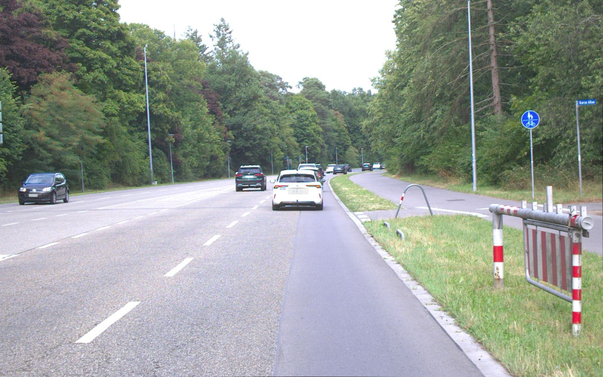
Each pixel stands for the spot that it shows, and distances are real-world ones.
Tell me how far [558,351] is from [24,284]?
841cm

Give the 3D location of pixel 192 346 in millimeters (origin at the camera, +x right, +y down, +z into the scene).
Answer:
(-931, 1403, 9413)

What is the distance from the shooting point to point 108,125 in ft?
259

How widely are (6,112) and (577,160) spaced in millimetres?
29422

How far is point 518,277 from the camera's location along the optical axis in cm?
1442

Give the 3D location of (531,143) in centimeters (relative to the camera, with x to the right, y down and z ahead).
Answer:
(974, -170, 4514)

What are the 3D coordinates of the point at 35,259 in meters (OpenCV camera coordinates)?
(-4.57, 1.29, 18.60)

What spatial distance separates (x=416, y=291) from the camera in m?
13.4

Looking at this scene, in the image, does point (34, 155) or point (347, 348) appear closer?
point (347, 348)

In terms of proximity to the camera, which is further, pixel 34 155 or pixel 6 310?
pixel 34 155

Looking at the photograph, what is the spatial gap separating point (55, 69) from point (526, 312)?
6570cm

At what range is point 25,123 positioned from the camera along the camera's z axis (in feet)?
214

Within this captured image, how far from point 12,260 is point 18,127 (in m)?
48.4

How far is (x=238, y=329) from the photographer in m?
10.4

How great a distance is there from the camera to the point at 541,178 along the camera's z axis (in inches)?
1680

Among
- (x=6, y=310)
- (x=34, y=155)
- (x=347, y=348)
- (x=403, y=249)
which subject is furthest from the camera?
(x=34, y=155)

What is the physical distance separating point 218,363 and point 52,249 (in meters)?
12.8

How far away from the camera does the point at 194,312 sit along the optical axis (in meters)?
11.7

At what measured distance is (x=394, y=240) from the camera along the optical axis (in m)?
20.6

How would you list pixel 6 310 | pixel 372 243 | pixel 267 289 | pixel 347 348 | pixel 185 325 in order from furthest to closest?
pixel 372 243, pixel 267 289, pixel 6 310, pixel 185 325, pixel 347 348

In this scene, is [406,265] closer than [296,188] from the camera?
Yes

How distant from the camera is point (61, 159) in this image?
71564 mm

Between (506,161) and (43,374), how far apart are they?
40909 mm
